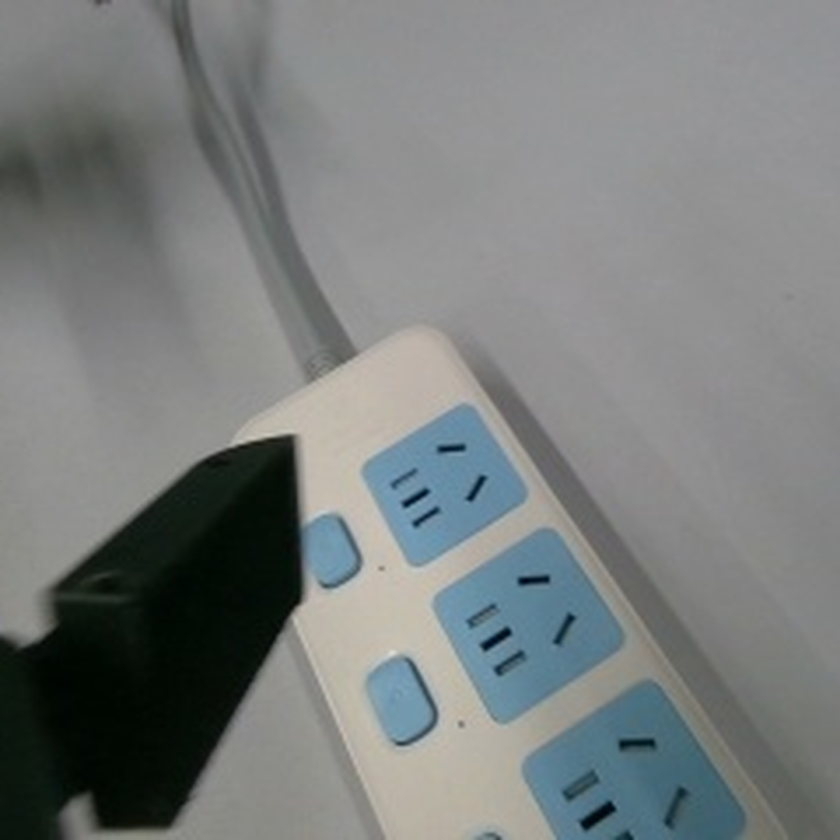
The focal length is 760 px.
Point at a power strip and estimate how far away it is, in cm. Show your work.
Location: (523, 726)
Opposite edges: (343, 745), (604, 568)
Span in pixels = sqrt((604 - 343)^2 + (745 - 568)^2) = 315 px
True span: about 7.0 cm
Depth = focal length * true span / span in pixels = 760 * 7.0 / 315 = 16.9 cm
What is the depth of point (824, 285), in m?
0.233
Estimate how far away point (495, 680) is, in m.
0.168
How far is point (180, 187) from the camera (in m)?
0.312
